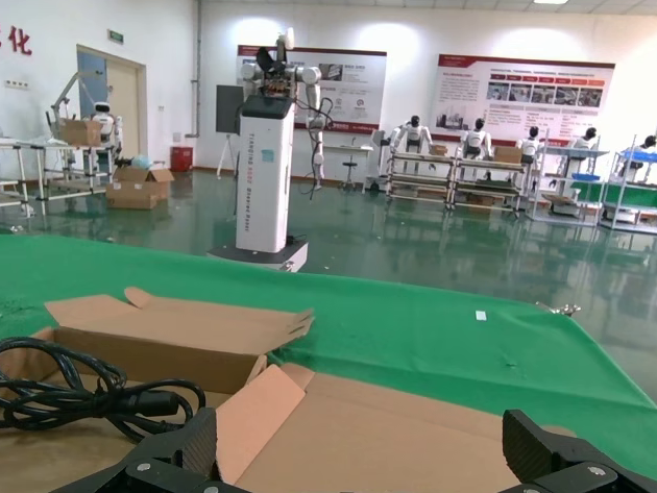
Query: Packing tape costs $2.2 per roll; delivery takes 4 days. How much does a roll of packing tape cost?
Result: $2.2 per roll
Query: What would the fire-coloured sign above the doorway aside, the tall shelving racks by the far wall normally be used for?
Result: They are normally used for storing and holding items.
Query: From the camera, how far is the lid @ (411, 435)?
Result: 1.3 feet
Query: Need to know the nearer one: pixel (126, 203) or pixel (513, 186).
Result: Pixel (126, 203)
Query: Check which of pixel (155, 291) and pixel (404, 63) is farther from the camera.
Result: Pixel (404, 63)
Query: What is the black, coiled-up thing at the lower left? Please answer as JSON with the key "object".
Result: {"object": "cable"}
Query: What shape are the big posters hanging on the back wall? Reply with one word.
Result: Rectangular
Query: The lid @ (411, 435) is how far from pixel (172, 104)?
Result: 24.0 feet
